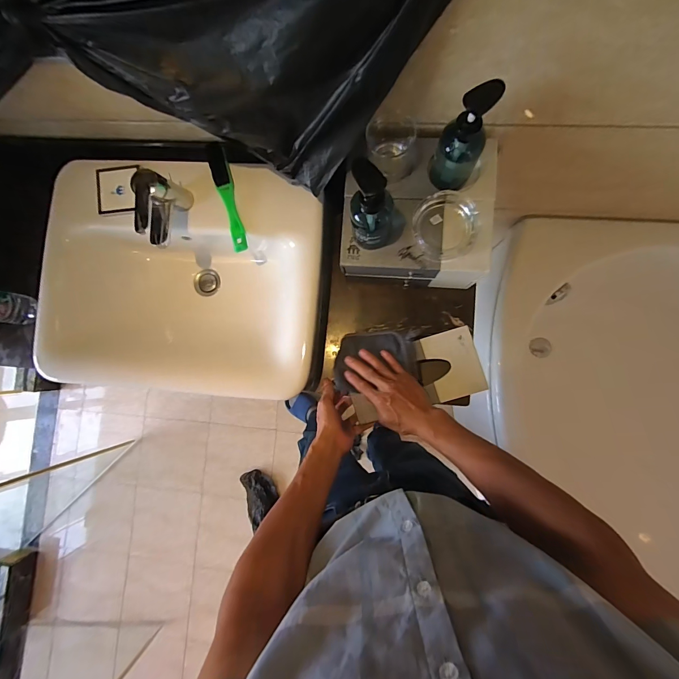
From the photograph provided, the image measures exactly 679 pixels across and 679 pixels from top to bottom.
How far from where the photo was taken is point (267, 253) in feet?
2.37

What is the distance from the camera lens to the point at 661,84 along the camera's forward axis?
0.47m

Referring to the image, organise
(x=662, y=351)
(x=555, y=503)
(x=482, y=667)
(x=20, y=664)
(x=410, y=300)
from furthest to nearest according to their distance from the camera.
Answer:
(x=20, y=664)
(x=662, y=351)
(x=410, y=300)
(x=555, y=503)
(x=482, y=667)

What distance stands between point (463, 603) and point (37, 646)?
2.12m

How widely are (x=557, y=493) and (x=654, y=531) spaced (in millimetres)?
1342

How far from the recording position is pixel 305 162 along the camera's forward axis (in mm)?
562

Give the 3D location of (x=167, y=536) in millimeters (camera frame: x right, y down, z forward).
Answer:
(-734, 841, 1458)

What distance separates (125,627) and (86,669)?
37.9cm

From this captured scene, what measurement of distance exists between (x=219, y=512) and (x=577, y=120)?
1.64 metres

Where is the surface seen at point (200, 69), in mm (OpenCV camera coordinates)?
(-167, -324, 410)

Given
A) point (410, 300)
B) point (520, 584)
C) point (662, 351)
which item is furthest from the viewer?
point (662, 351)

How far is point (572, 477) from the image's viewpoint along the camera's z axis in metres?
1.42

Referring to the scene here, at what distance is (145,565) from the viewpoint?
141.8cm

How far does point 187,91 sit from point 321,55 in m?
0.17

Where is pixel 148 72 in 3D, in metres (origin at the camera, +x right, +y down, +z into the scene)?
(-0.232, -0.325, 0.415)

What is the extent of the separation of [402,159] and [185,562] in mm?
1716

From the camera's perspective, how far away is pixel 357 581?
308 millimetres

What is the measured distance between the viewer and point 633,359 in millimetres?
1215

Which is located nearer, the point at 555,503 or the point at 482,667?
the point at 482,667

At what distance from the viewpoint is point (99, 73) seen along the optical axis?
1.415 ft

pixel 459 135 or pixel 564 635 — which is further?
pixel 459 135

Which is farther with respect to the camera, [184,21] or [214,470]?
[214,470]

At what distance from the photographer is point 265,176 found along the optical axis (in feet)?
2.11
